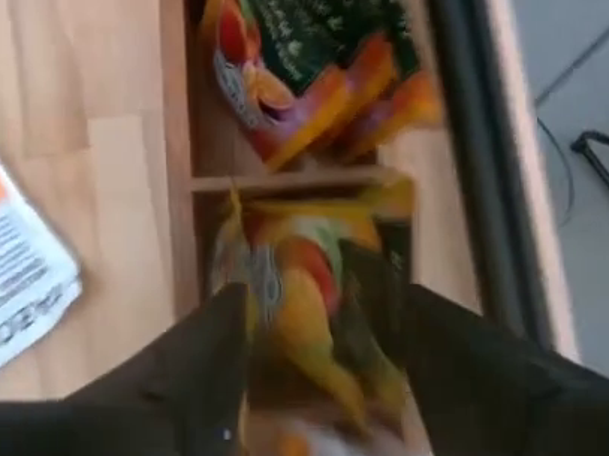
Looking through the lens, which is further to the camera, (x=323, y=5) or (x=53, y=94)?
(x=53, y=94)

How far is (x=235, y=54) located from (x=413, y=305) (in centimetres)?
11.1

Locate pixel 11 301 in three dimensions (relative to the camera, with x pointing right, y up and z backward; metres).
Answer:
(-0.116, -0.029, -0.186)

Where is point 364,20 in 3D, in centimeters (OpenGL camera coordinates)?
(1.6, 5.7, -13.3)

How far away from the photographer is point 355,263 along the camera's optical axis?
0.151 m

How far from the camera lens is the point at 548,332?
7.84 inches

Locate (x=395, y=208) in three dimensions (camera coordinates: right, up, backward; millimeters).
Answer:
(25, 6, -137)

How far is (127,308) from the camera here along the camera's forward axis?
0.643 ft

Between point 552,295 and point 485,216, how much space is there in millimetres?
43

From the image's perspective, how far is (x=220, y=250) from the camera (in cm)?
16.2

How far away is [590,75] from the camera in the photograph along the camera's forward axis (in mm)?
1124

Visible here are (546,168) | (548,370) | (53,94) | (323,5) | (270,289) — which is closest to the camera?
(548,370)

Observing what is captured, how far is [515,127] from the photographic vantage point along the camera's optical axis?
0.204 metres

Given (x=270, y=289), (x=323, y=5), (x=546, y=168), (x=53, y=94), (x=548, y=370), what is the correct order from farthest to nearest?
(x=546, y=168) → (x=53, y=94) → (x=270, y=289) → (x=323, y=5) → (x=548, y=370)

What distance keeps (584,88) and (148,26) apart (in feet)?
3.858

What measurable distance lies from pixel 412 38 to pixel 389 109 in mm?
22

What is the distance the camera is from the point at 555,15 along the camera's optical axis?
44.10 inches

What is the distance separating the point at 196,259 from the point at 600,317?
3.896ft

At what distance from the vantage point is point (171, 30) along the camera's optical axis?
6.17 inches

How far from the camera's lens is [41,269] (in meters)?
0.189

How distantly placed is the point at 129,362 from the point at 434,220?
16.7 cm

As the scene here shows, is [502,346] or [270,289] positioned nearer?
[502,346]

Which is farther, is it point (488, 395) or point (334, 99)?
point (334, 99)
